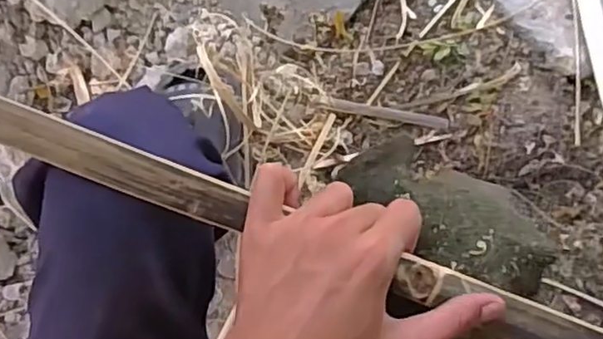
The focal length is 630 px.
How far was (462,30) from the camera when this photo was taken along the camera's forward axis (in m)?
0.931

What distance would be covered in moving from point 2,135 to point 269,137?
0.580 m

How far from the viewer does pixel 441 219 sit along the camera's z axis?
15.36 inches

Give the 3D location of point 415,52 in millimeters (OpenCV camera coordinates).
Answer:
(161, -163, 932)

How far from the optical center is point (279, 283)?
327 millimetres

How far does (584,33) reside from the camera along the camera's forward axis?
925 millimetres

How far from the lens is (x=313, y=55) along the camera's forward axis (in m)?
0.954

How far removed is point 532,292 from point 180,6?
2.349ft

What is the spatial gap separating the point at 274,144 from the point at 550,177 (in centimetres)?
40.0

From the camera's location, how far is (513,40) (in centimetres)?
92.9

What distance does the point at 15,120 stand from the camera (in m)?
0.357

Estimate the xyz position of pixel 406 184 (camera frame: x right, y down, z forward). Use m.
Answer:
(0.067, 0.011, 0.410)

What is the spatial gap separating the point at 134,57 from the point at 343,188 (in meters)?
0.657

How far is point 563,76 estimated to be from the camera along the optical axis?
3.031ft

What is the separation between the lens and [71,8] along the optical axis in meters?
0.894

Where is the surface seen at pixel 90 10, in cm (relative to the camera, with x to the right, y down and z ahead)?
(-30.5, -22.5, 92.6)

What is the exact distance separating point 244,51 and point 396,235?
2.158ft
